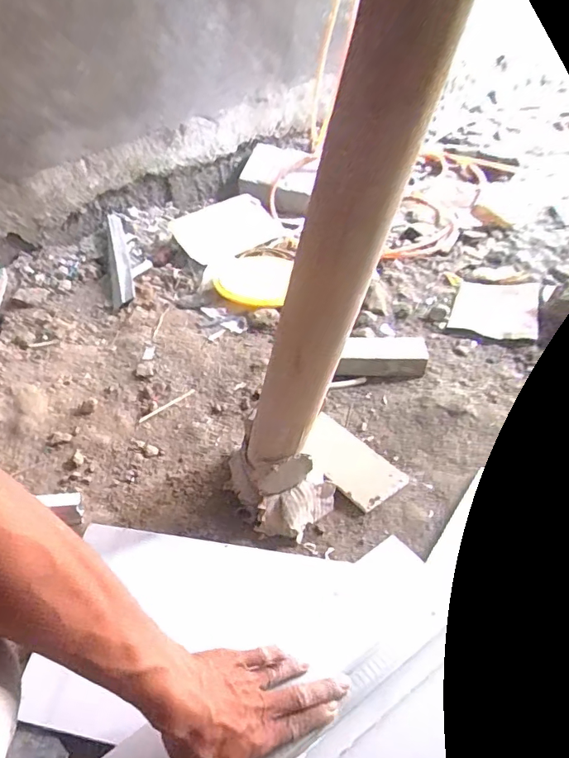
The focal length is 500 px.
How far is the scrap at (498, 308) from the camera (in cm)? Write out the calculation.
Endpoints: (450, 311), (538, 312)
Physical span ~ 15.8 cm
Span in pixels = sqrt((538 - 450)**2 + (312 - 311)**2) = 88 px
Distance from the camera = focal length * physical span / span in pixels = 500 * 15.8 / 88 = 89.8 cm
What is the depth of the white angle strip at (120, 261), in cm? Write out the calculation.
Endpoints: (114, 214), (123, 307)
Physical span ~ 20.0 cm
Span in pixels = sqrt((123 - 114)**2 + (307 - 214)**2) = 93 px
Distance from the camera = focal length * physical span / span in pixels = 500 * 20.0 / 93 = 107.5 cm
